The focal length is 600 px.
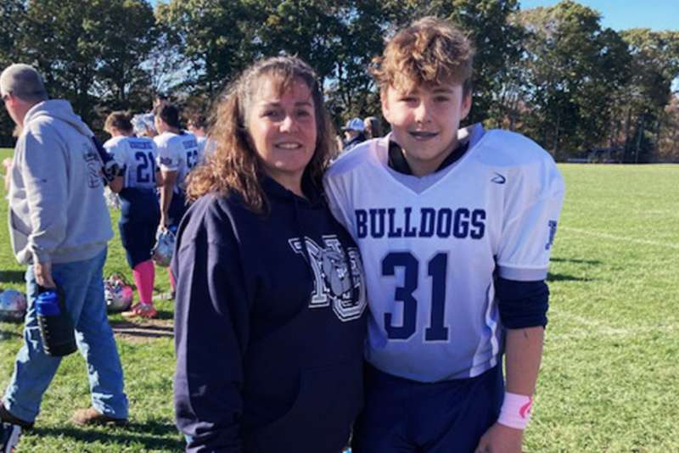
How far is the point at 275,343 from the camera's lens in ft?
5.40

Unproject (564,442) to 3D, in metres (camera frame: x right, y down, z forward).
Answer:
(1.33, 1.27, 3.54)

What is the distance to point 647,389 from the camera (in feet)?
14.1

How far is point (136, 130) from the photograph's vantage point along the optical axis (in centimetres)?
777

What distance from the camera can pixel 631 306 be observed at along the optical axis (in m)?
6.36

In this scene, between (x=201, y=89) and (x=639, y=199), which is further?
(x=201, y=89)

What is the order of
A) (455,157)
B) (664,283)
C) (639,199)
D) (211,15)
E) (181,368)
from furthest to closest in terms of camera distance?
(211,15)
(639,199)
(664,283)
(455,157)
(181,368)

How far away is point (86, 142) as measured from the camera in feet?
11.3

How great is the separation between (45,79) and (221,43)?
12.4 m

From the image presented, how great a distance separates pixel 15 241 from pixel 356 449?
232 cm

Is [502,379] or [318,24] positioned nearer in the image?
[502,379]

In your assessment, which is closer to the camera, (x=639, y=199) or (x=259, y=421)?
(x=259, y=421)

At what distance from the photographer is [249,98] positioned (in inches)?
70.7

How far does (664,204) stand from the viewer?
1644 centimetres

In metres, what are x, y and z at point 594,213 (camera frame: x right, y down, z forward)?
(6.01, -0.31, 14.14)

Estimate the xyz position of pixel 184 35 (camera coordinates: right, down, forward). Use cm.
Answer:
(-1157, -1430, 4484)

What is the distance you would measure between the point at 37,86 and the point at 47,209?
82 centimetres

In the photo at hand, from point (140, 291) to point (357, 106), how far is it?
41540mm

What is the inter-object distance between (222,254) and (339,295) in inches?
15.8

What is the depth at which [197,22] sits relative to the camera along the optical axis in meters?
43.8

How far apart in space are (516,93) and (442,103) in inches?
2248

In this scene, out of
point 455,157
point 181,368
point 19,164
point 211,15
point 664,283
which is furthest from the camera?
point 211,15

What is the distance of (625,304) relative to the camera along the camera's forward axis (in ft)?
21.0
